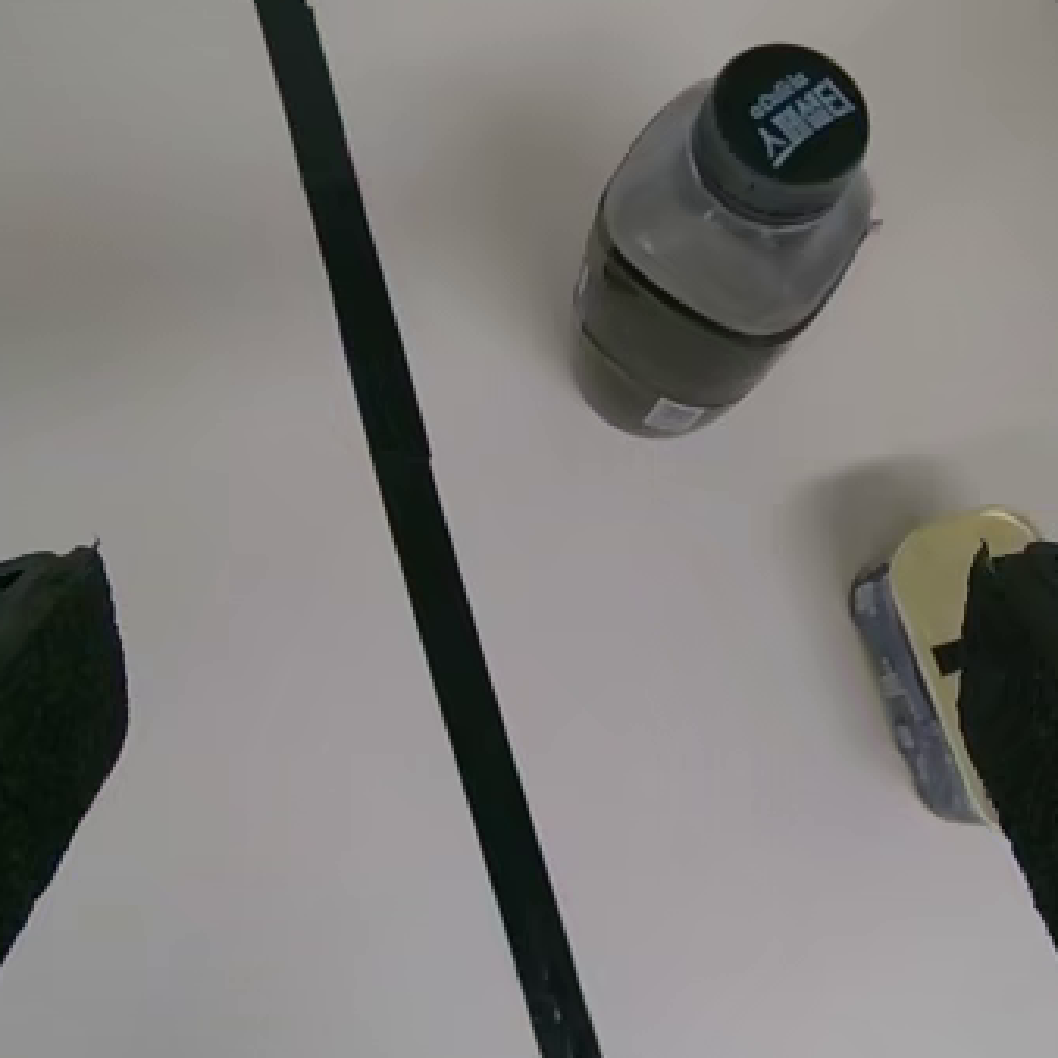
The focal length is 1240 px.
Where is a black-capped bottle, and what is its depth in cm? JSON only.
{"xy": [737, 208], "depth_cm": 29.5}
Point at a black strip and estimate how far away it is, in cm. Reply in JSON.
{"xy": [374, 349], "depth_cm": 42.6}
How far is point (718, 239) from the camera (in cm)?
30.8
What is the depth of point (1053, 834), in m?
0.094
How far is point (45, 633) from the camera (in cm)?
10.1
